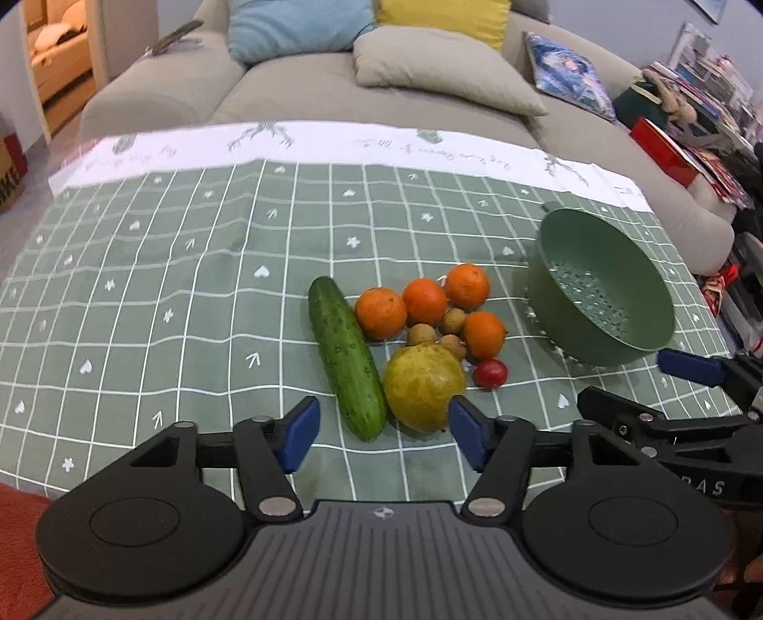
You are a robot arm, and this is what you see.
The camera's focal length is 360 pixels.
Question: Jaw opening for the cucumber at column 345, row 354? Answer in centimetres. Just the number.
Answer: 3.8

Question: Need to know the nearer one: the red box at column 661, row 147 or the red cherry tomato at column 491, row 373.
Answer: red cherry tomato

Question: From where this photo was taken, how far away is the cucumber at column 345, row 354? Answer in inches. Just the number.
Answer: 10.7

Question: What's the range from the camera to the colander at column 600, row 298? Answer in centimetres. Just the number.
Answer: 40.5

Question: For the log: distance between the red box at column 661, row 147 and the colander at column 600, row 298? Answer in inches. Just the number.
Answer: 35.2

